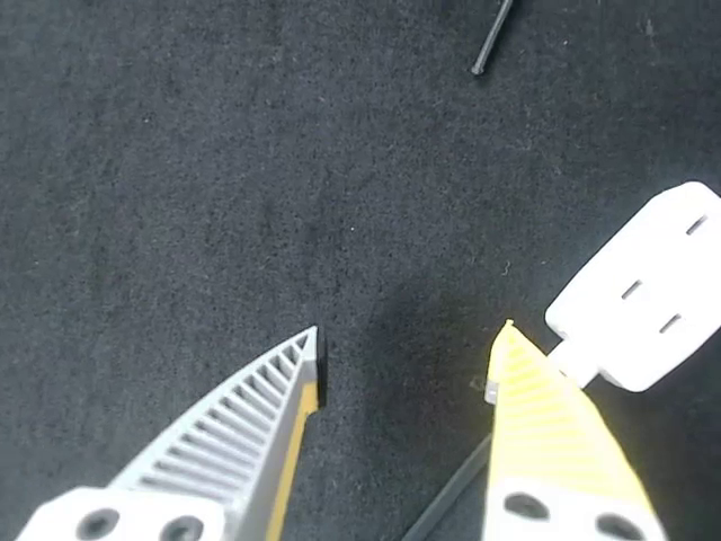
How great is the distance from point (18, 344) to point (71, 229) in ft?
0.129

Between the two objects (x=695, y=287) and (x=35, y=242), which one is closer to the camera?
(x=695, y=287)

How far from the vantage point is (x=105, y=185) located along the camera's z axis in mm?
163

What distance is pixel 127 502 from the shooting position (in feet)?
0.240

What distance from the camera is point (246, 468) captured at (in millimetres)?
86

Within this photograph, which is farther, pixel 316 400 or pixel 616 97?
pixel 616 97

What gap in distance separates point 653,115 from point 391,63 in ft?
0.257

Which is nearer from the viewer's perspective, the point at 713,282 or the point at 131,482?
the point at 131,482

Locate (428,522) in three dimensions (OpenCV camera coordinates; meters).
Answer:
(0.022, 0.072, 0.143)

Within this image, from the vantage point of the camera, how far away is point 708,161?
14.7 cm

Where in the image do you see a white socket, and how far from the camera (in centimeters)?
(642, 287), 12.7 centimeters

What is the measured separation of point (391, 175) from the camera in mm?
155

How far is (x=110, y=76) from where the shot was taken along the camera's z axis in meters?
0.167

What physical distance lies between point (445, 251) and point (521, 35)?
70 mm

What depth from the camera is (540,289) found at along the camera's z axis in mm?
148

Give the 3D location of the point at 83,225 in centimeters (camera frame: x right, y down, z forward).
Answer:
(-8.3, -1.2, 16.2)

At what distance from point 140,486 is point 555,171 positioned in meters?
0.132

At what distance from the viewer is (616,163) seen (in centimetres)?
14.9
